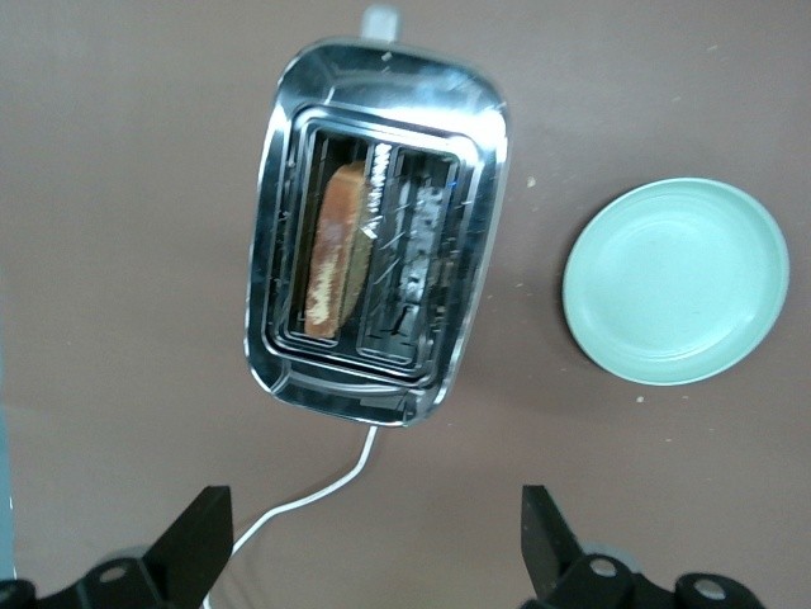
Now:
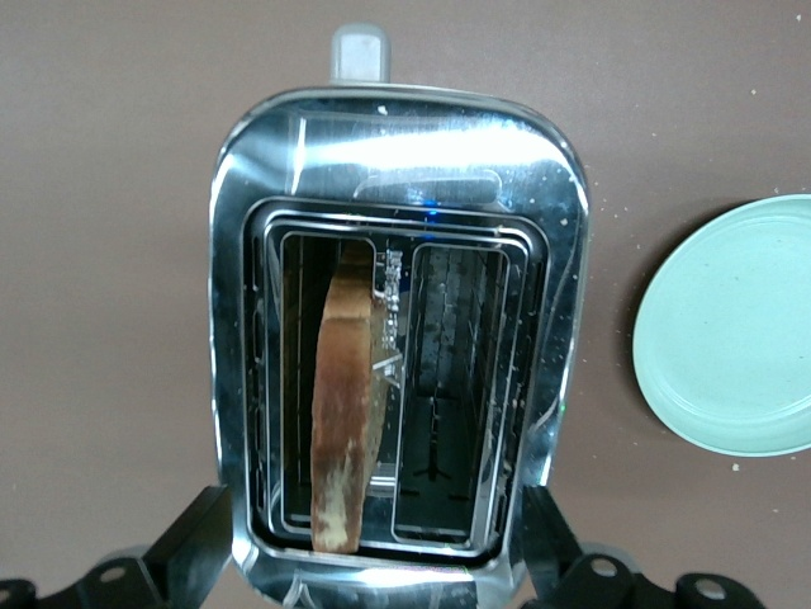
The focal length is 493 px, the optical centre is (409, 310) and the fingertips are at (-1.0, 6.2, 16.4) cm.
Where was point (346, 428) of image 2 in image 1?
[337, 235]
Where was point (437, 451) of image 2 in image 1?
[401, 323]
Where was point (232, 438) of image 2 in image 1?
[261, 264]
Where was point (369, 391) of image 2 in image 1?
[354, 219]
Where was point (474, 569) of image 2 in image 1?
[410, 383]
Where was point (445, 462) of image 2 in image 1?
[404, 329]
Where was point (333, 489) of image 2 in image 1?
[324, 274]
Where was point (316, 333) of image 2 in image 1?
[325, 192]
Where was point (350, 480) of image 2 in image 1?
[335, 270]
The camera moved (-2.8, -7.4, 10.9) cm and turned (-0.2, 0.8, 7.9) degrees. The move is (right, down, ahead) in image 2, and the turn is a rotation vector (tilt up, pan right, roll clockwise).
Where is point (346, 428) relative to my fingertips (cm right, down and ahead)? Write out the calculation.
In image 1: (337, 235)
Lens distortion: small
Without the rotation = (337, 235) rotated by (0.2, -0.8, -7.9) degrees = (320, 244)
Parallax in y = 244 - 428 = -184 px
Pixels from centre = 244 - 310 = -66 px
Depth = (focal length * move down - pixels from centre * move ahead) / parallax = (493 * (-7.4) - (-66) * 10.9) / (-184) = (-3648.2 - (-719.4)) / (-184) = -2928.8 / (-184) = 15.9 cm
Right of the camera = (x - centre x) * depth / focal length = (346 - 409) * 15.9 / 493 = -2.0 cm
Down from the camera = (y - centre y) * depth / focal length = (428 - 310) * 15.9 / 493 = 3.8 cm
From the fingertips = (right, down, depth) - fingertips = (-2.0, 3.8, 15.9) - (-1.0, 6.2, 16.4) = (-1.0, -2.4, -0.5) cm
If I closed now, would that point be between the fingertips? no
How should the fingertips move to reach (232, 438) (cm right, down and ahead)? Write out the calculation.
In image 1: (261, 264)
Lens distortion: small
Without the rotation = (261, 264) rotated by (0.2, -0.8, -7.9) degrees = (248, 283)
Parallax in y = 283 - 438 = -155 px
Pixels from centre = 283 - 310 = -27 px
Depth = (focal length * move down - pixels from centre * move ahead) / parallax = (493 * (-7.4) - (-27) * 10.9) / (-155) = (-3648.2 - (-294.3)) / (-155) = -3353.9 / (-155) = 21.6 cm
Right of the camera = (x - centre x) * depth / focal length = (232 - 409) * 21.6 / 493 = -7.8 cm
Down from the camera = (y - centre y) * depth / focal length = (438 - 310) * 21.6 / 493 = 5.6 cm
From the fingertips = (right, down, depth) - fingertips = (-7.8, 5.6, 21.6) - (-1.0, 6.2, 16.4) = (-6.8, -0.6, 5.2) cm
If I closed now, would that point be between the fingertips? no
